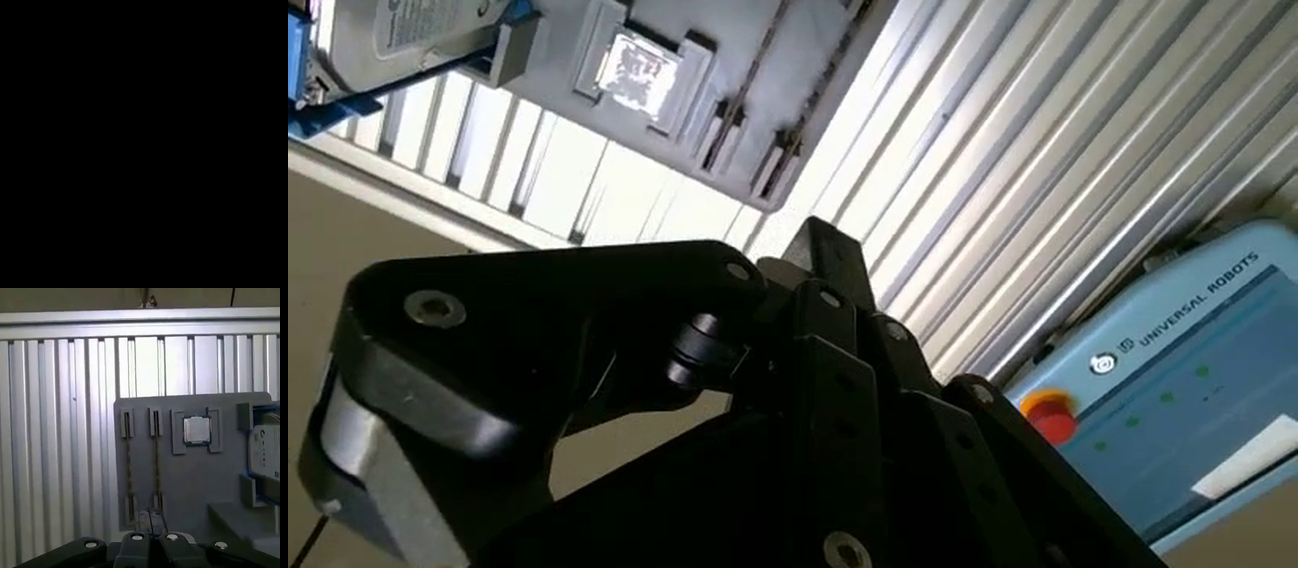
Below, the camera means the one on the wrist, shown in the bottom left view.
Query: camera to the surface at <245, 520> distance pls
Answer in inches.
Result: About 12.0 in
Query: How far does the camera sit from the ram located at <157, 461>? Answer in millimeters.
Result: About 367 mm
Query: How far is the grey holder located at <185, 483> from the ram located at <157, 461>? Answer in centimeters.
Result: About 4.7 cm
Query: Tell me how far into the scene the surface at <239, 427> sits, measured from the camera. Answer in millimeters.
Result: About 370 mm
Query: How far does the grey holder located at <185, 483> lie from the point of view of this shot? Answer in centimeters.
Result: About 37.3 cm
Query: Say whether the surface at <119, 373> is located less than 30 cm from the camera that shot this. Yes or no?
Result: No
